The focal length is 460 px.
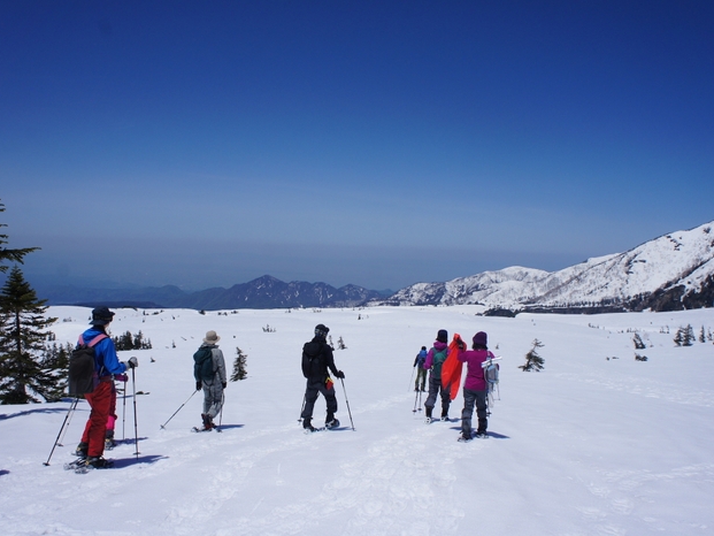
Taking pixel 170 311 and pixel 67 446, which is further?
pixel 170 311

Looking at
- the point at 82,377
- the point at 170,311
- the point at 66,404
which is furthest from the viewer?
the point at 170,311

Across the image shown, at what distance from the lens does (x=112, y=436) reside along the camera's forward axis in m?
8.58

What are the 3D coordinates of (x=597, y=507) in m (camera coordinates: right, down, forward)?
(3.15, 3.14, 5.99)

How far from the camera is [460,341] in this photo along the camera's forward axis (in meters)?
10.7

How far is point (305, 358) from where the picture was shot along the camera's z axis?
10288 mm

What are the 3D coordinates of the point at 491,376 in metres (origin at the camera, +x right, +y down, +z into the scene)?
(2.80, 2.26, 9.53)

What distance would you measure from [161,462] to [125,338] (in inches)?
1323

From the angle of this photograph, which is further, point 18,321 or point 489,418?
point 18,321

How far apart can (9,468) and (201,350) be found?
421 cm

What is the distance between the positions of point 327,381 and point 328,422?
1280 millimetres

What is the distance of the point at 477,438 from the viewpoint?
9674 millimetres

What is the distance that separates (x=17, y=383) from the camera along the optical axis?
18.2 meters

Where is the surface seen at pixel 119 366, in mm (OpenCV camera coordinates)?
(-3604, 1491, 7023)

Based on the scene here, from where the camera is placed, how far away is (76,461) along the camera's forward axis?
7.01 m

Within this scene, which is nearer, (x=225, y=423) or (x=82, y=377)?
(x=82, y=377)

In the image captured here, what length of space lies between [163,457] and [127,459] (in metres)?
0.57

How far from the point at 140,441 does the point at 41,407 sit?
24.1 feet

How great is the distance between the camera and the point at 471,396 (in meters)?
9.60

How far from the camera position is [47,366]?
19892mm

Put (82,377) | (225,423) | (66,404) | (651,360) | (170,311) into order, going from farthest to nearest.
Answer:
(170,311) > (651,360) > (66,404) > (225,423) > (82,377)

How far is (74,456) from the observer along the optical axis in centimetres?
784

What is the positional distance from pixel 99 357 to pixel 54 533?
2.57 m
